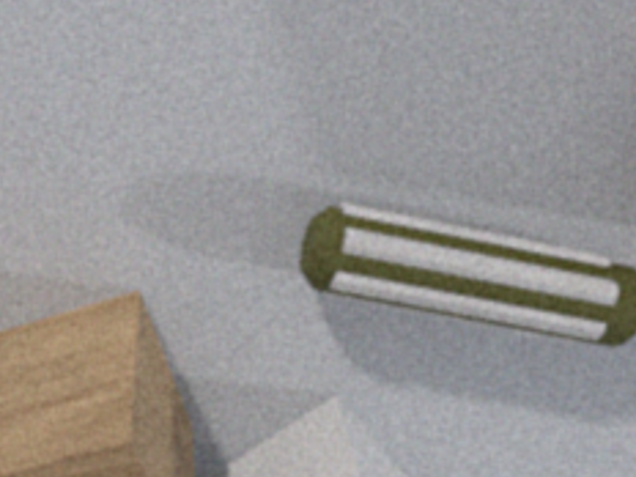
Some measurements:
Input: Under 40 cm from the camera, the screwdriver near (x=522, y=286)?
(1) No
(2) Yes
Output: 2
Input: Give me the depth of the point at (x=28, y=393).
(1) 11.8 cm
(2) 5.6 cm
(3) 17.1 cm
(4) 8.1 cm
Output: 3
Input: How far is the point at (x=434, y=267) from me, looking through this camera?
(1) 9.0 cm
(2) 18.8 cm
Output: 2
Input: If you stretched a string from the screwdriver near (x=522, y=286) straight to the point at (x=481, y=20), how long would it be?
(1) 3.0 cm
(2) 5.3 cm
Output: 2
